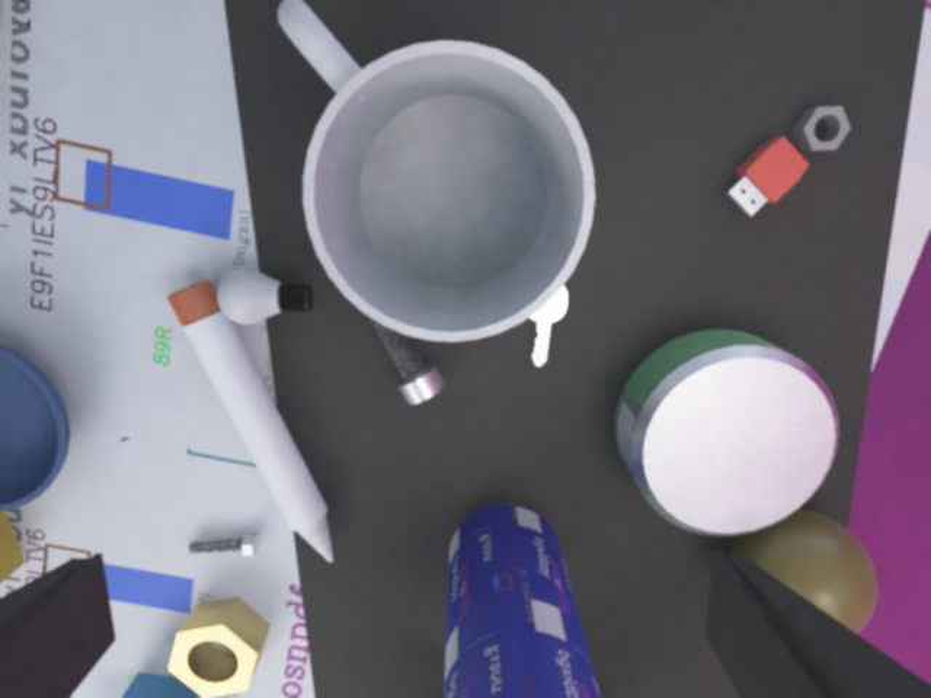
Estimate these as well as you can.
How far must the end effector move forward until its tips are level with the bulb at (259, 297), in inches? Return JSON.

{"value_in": 6.4}

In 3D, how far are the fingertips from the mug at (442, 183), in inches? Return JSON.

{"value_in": 7.4}

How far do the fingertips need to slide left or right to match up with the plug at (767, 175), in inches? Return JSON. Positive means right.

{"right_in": 5.1}

